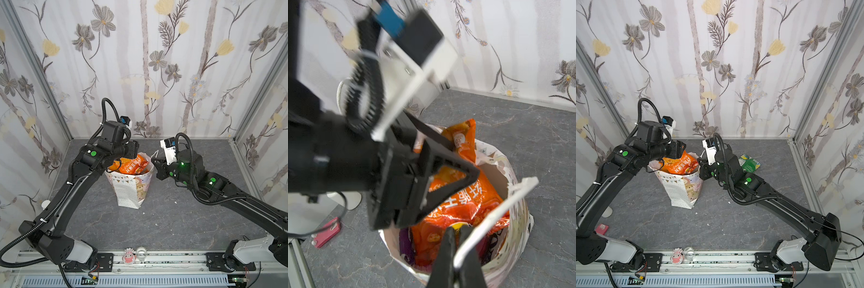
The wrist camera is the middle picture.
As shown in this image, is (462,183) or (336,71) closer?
(462,183)

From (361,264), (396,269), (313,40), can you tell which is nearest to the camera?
(396,269)

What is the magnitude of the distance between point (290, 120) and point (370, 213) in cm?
7.8

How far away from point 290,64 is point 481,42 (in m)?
0.582

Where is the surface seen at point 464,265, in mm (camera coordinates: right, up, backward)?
(12, -41, -68)

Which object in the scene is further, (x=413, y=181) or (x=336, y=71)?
(x=336, y=71)

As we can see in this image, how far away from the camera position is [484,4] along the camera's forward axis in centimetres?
48.1

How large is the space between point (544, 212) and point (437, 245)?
26.0cm

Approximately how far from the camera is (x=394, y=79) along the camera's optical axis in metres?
0.143

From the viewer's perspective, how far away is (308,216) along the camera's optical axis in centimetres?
64.9

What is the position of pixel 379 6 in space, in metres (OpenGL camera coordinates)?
(-0.034, 0.086, -0.124)

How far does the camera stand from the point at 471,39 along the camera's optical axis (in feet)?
1.932

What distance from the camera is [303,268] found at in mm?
559

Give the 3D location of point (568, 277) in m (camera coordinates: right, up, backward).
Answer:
(0.231, -0.210, -0.296)

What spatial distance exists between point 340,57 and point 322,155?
544 mm

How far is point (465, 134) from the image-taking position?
0.228 metres

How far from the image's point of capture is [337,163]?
0.444 ft

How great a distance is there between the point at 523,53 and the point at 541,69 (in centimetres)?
6.8

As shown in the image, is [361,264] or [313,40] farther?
[313,40]

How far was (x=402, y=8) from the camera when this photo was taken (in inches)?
24.81

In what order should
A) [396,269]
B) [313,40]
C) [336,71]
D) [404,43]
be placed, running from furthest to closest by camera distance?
[336,71] → [313,40] → [396,269] → [404,43]

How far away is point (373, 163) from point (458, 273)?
9.7 cm

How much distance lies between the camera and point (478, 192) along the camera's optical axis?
214 millimetres
